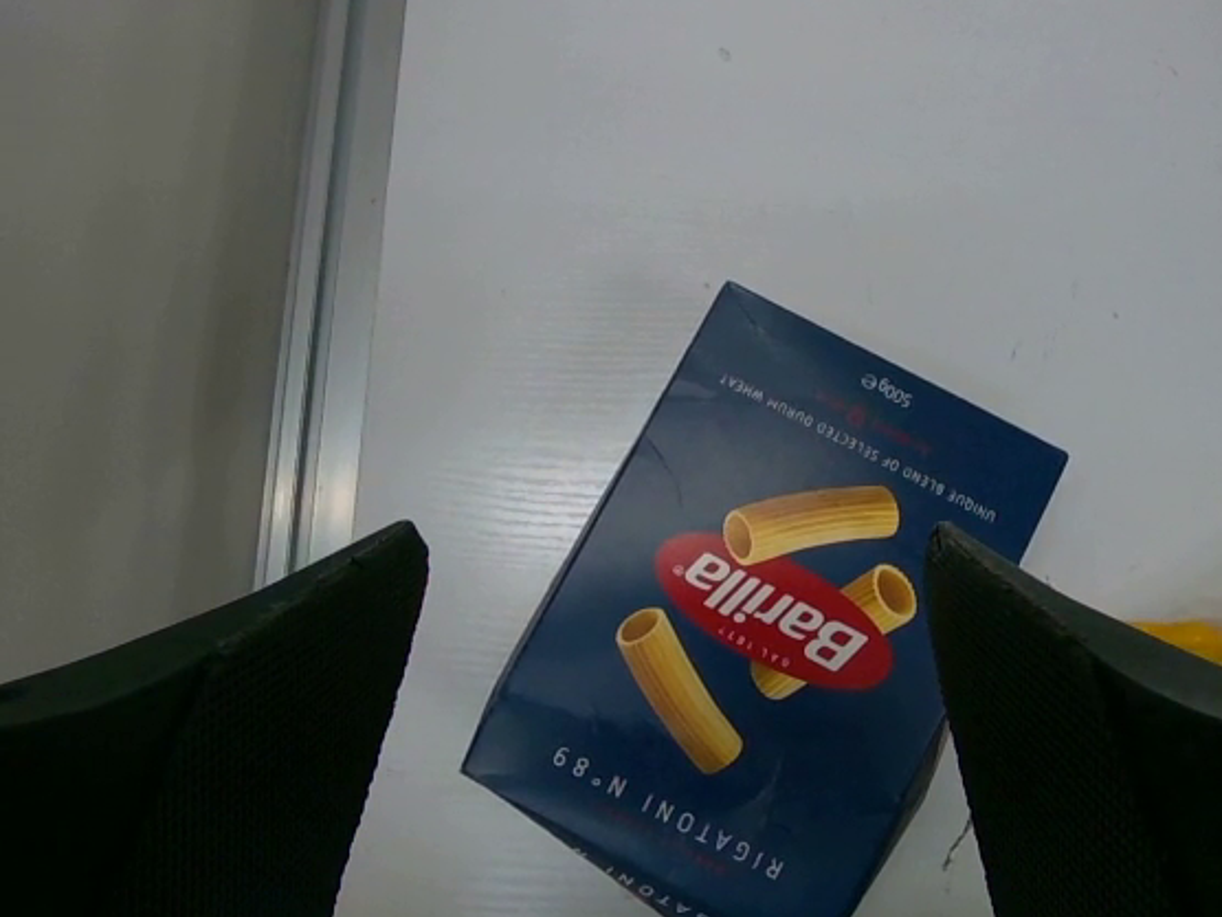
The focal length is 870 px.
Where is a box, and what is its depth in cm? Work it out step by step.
Position in the image: (715, 709)
Edges: (626, 886), (913, 376)
Size in pixels = sqrt((913 - 626)^2 + (886 - 376)^2) = 585 px
Physical size ≈ 19.9 cm
Distance = focal length * physical size / size in pixels = 870 * 19.9 / 585 = 29.6 cm
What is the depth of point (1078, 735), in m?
0.09
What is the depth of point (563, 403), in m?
0.38
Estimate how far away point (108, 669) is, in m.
0.09
